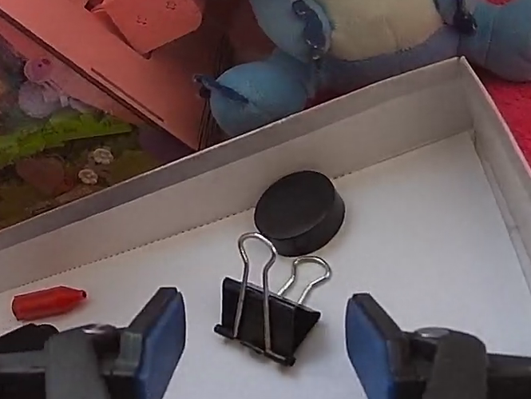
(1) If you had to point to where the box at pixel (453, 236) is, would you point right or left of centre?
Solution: right
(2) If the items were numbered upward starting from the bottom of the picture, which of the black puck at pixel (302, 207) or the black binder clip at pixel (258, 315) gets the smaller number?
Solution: the black binder clip
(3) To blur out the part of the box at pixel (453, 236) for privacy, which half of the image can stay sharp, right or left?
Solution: left
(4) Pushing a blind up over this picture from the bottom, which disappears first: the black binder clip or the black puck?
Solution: the black binder clip
